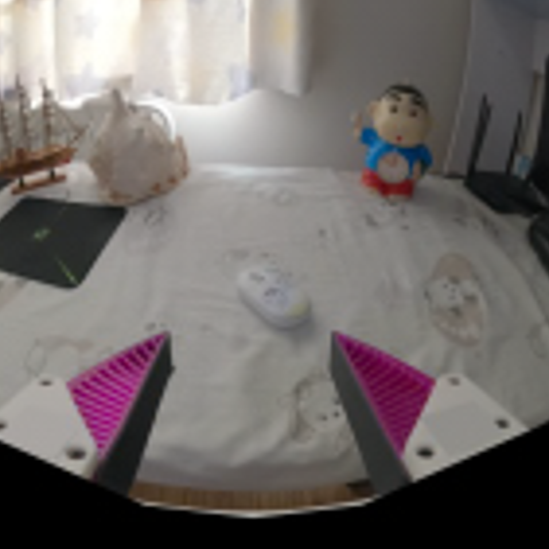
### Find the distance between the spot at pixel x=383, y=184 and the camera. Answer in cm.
About 63.3 cm

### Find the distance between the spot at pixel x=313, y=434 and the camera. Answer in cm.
About 29.9 cm

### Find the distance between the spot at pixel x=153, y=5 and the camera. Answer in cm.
About 55.7 cm

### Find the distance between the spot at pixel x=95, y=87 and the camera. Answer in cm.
About 73.3 cm

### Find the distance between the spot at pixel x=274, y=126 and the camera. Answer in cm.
About 87.2 cm

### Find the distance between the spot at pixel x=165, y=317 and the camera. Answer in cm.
About 38.6 cm

